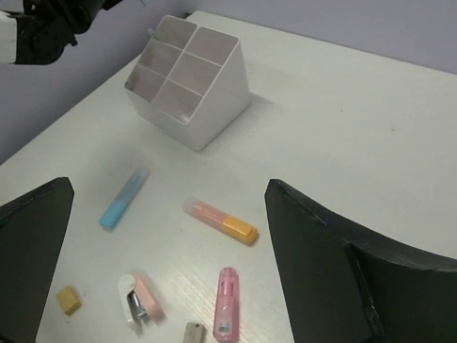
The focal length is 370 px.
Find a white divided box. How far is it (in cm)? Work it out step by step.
Pixel: (186, 86)
Edges: (164, 130), (222, 33)
Size in the image = √((222 - 164)² + (130 - 33)²) = 113 px
Real size ≈ 19.2 cm
Depth = focal length · real size / size in the image = 370 · 19.2 / 113 = 62.9 cm
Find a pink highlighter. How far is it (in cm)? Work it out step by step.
Pixel: (226, 327)
Edges: (215, 305), (239, 305)
Size in the image = 239 - 215 = 24 px
Real size ≈ 2.8 cm
Depth = focal length · real size / size in the image = 370 · 2.8 / 24 = 43.2 cm
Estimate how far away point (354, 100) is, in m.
0.592
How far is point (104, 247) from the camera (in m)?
0.552
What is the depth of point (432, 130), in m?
0.512
